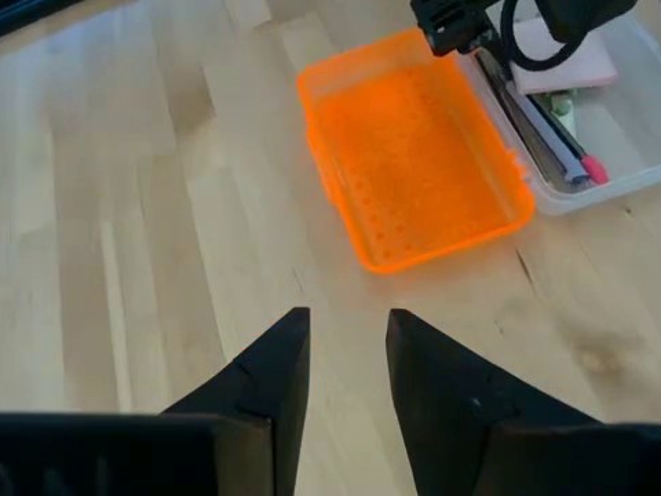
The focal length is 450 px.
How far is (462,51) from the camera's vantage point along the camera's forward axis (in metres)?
0.34

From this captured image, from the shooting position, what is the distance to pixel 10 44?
0.58 metres

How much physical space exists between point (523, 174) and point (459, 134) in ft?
0.23

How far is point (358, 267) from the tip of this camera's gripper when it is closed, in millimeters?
254

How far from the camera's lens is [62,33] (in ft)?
1.86

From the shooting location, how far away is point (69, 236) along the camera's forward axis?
16.83 inches

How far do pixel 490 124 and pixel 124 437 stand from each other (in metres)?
0.39

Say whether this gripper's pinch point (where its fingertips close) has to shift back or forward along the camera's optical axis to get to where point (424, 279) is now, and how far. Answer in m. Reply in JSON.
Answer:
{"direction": "forward", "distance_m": 0.241}

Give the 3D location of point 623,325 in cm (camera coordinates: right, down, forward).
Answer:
(20.1, 5.4, 31.3)

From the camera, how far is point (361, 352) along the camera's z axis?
33.5cm

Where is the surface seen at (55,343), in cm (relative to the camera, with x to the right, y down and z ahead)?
(-24.4, 8.5, 38.1)

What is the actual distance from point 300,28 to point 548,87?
0.865ft

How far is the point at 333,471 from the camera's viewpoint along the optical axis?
0.30 m

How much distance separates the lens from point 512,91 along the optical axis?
39.3 cm

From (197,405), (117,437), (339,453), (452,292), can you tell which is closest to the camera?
(117,437)

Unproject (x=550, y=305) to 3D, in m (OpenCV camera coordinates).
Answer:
(0.157, 0.041, 0.326)

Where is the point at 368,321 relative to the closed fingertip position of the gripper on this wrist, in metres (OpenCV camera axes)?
(0.024, 0.036, 0.234)

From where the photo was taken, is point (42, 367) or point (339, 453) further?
point (42, 367)

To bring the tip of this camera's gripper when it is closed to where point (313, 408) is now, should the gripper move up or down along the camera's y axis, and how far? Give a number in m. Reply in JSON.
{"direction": "down", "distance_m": 0.097}

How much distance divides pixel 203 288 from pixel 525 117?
0.31 meters

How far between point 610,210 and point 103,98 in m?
0.52

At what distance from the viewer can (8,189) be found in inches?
18.44

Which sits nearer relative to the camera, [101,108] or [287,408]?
[287,408]

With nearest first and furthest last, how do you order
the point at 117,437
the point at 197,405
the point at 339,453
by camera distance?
the point at 117,437 < the point at 197,405 < the point at 339,453

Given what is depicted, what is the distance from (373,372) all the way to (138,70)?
434mm

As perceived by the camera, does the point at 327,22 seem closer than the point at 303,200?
No

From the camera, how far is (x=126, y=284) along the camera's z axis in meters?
0.39
